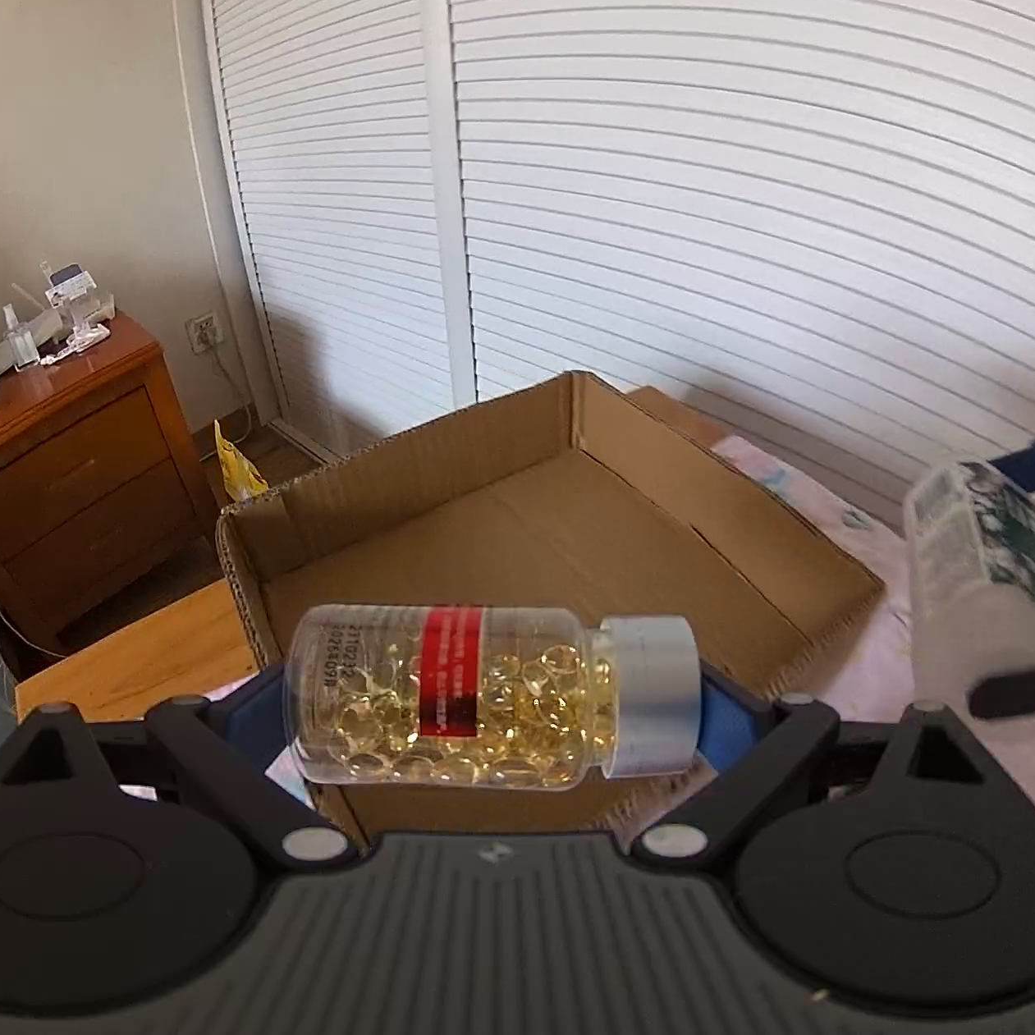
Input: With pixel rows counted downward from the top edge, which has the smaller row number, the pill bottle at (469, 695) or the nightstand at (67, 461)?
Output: The nightstand
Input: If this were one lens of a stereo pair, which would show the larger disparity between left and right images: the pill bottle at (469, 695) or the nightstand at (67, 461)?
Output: The pill bottle
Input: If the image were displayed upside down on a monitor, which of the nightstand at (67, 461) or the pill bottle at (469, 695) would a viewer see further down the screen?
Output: The nightstand
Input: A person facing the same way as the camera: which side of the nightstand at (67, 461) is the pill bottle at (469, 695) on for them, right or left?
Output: Right
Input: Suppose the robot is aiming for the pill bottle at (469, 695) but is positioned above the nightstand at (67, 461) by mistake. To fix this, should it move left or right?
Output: Right
